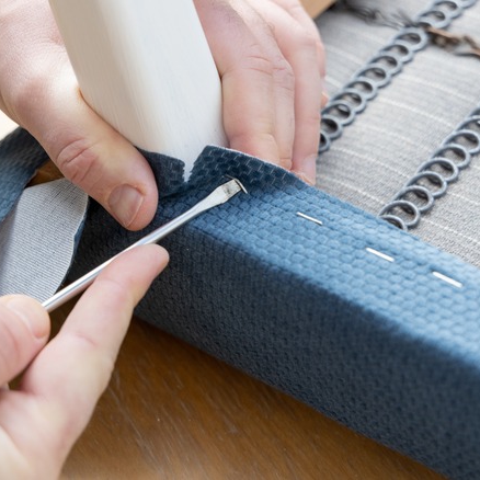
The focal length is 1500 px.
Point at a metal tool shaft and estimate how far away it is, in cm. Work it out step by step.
Position in the image: (151, 238)
Edge pixels: (44, 306), (239, 183)
Span in pixels = sqrt((239 - 44)^2 + (306 - 183)^2) = 231 px
Actual span ≈ 8.5 cm
Depth = focal length * actual span / span in pixels = 1500 * 8.5 / 231 = 55.2 cm
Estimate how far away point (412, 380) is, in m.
0.518
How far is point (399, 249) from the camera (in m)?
0.536
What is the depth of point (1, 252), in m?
0.585
